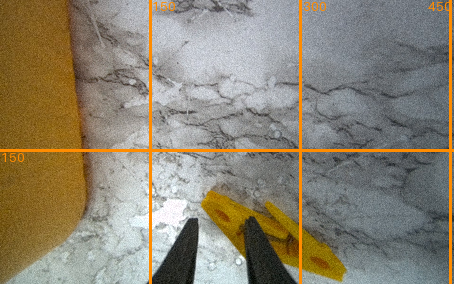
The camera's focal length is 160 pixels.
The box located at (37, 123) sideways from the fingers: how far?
left by 10.6 centimeters
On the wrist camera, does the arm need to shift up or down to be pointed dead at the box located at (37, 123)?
up
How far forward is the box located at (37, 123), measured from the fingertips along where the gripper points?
approximately 2.1 centimeters
